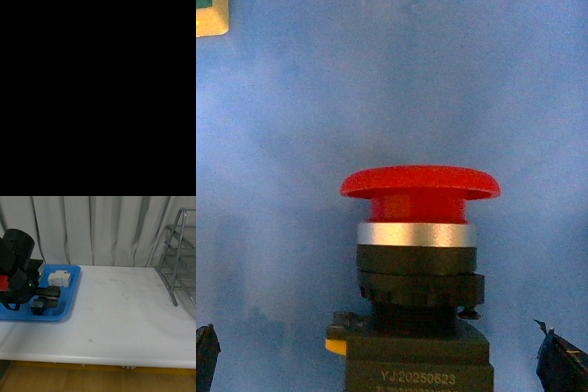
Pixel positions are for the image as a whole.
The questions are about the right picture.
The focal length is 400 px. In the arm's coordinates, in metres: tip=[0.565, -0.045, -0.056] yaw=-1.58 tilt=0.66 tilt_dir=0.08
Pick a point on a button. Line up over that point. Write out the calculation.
Button: at (417, 301)
Where the gripper would land: (371, 330)
Error right in the picture ~ 0.009 m
Error up in the picture ~ 0.007 m
Picture right, in the arm's axes = (cos(yaw), sin(yaw)) = (cos(-1.58), sin(-1.58)) = (-0.009, -1.000)
Picture up, in the arm's axes = (-sin(yaw), cos(yaw)) = (1.000, -0.009)
Move = error right * picture right + error up * picture up = 0.009 * (-0.009, -1.000) + 0.007 * (1.000, -0.009) = (0.007, -0.009) m
Target = tip + move = (0.565, -0.045) + (0.007, -0.009) = (0.572, -0.054) m
Distance to move = sqrt(0.007**2 + (-0.009)**2) = 0.011 m
Lined up before the move (within 0.02 m)? 0.011 < 0.02, so yes
